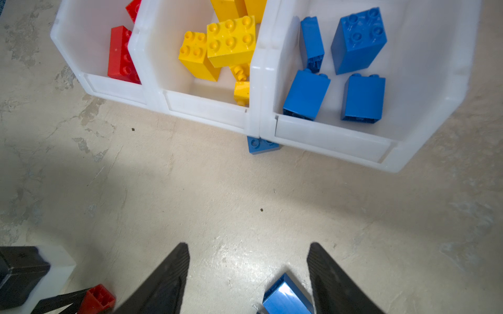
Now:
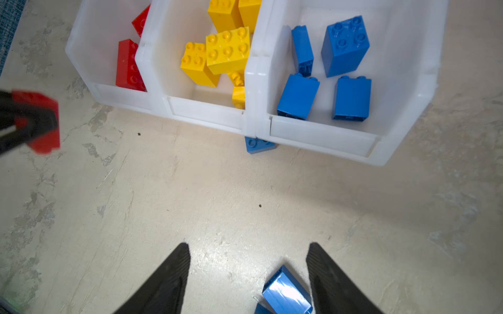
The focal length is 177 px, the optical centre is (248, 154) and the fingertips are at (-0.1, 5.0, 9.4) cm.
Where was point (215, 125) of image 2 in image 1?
[215, 123]
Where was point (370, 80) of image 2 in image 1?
[384, 79]
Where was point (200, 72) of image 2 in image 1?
[199, 64]
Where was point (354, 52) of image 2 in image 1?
[369, 47]
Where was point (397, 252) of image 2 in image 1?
[406, 263]
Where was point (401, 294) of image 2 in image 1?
[409, 307]
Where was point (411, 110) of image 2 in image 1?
[436, 114]
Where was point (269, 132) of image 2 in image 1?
[274, 132]
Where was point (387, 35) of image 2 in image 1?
[404, 31]
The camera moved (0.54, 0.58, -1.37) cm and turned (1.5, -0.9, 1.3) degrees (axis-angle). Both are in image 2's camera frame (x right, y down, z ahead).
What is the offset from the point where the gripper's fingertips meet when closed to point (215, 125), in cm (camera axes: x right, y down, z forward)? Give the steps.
In image 1: (215, 123)
Lens distortion: small
Corrected for the turn = (215, 123) rotated by (-1.5, 0.9, -1.3) degrees = (217, 129)
Parallax in y = 129 - 125 = 4 px, too small to triangulate
Depth ~ 20.0 cm
Right of the camera ~ -3.8 cm
Down from the camera ~ -3.1 cm
Offset = (right, down, depth) - fingertips = (-3.8, -3.1, 20.0) - (-0.1, 5.0, 9.4) = (-3.7, -8.1, 10.6) cm
Would the fingertips close on that exact spot? no
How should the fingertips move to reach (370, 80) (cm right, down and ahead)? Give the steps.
In image 1: (384, 79)
Lens distortion: small
Corrected for the turn = (384, 79) rotated by (-1.5, 0.9, -1.3) degrees = (385, 80)
Parallax in x = 385 - 370 = 15 px
Pixels from centre = 385 - 248 = 137 px
Depth = (focal length * move right - pixels from centre * move ahead) / parallax = (177 * 0.54 - 137 * (-1.37)) / 15 = (95.58 - (-187.69)) / 15 = 283.27 / 15 = 18.9 cm
Right of the camera ~ 13.0 cm
Down from the camera ~ -7.4 cm
Offset = (right, down, depth) - fingertips = (13.0, -7.4, 18.9) - (-0.1, 5.0, 9.4) = (13.1, -12.4, 9.5) cm
Would the fingertips close on that exact spot? no
